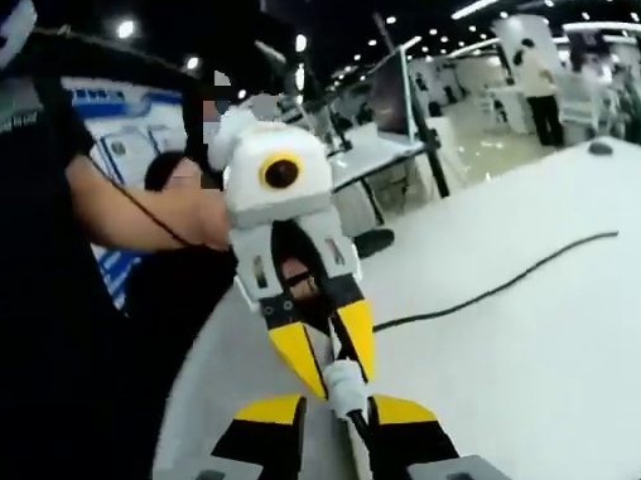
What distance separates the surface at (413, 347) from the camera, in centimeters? 30.0
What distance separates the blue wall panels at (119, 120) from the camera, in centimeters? 139.5
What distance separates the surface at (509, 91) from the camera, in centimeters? 262.2
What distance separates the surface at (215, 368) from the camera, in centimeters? 25.1
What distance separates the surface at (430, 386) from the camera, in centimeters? 24.1
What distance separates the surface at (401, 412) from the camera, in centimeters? 7.7
